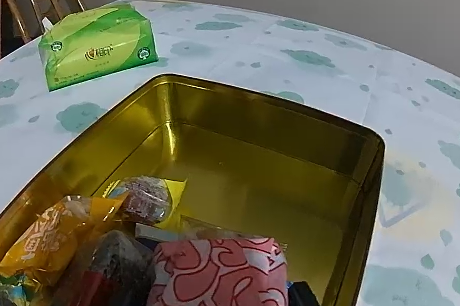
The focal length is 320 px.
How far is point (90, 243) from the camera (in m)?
0.141
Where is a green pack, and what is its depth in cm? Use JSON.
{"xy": [105, 40], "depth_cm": 31.4}
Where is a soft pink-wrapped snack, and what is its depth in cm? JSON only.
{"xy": [224, 289], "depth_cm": 10.1}
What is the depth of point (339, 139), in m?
0.203
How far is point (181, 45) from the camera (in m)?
0.386
